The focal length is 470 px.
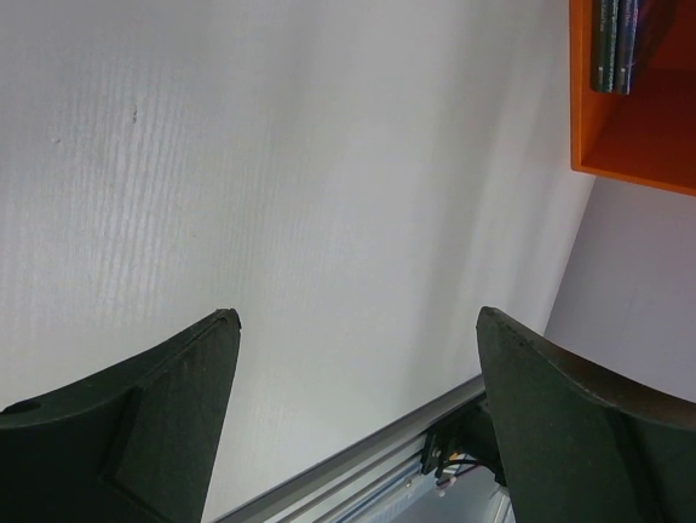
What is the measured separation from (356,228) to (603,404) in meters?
0.28

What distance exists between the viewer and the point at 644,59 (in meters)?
0.55

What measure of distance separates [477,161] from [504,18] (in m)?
0.12

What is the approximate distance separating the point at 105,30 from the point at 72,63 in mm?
19

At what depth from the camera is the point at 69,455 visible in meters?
0.06

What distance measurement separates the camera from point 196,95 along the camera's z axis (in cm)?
22.4

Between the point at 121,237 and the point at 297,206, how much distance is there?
0.11m

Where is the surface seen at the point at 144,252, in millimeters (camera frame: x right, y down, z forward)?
(-100, -4, 232)

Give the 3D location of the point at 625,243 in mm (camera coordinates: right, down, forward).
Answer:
(459, -29, 771)

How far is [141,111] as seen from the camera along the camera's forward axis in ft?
0.68

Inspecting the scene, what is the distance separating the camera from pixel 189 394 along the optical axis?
106 mm

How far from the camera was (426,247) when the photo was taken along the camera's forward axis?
43.3 cm

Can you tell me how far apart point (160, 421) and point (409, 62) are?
304 mm

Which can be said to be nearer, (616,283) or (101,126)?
(101,126)

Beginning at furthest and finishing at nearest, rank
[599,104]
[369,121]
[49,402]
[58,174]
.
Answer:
[599,104] > [369,121] > [58,174] > [49,402]

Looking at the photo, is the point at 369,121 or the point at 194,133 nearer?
the point at 194,133

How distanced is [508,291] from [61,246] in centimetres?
54.9

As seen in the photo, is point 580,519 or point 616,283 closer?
point 580,519

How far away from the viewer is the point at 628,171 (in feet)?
2.02

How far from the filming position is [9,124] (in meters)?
0.17

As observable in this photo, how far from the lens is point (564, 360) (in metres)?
0.10

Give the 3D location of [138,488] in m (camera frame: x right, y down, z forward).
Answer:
(-0.037, 0.040, 0.083)

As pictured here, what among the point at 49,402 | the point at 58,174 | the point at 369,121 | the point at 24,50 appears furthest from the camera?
the point at 369,121
